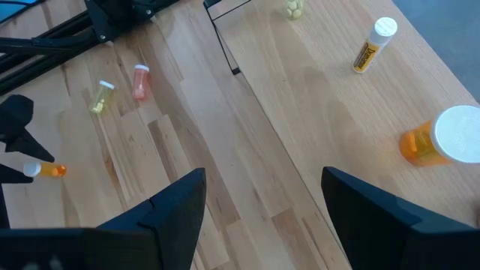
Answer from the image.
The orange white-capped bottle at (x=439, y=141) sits 16.0 centimeters from the gripper's fingertips.
